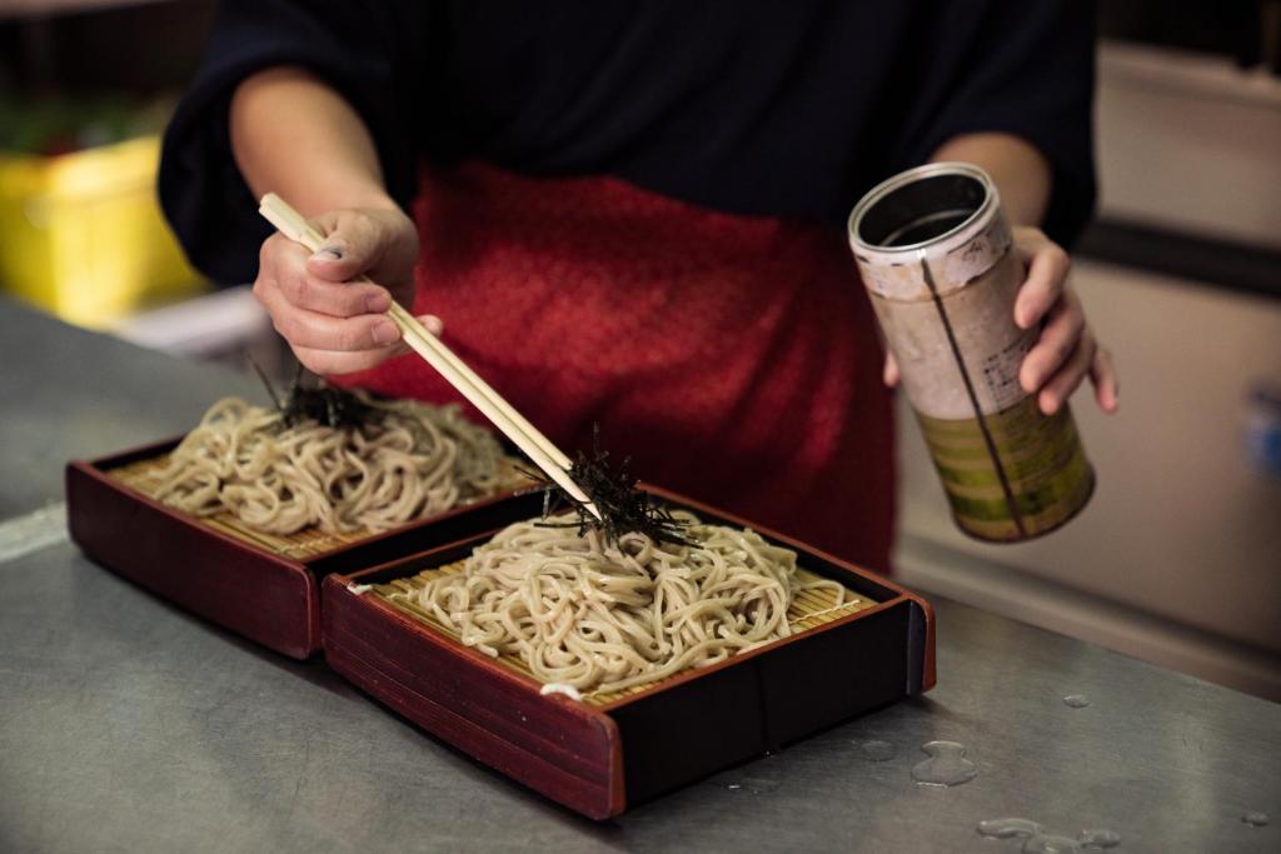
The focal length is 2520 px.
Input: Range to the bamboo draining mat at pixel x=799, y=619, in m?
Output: 1.037
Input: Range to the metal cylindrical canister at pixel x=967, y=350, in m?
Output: 1.065
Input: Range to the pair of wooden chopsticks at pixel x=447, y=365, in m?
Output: 1.087
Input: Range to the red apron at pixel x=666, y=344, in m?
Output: 1.314
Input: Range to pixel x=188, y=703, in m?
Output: 1.052
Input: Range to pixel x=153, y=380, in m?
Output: 1.424
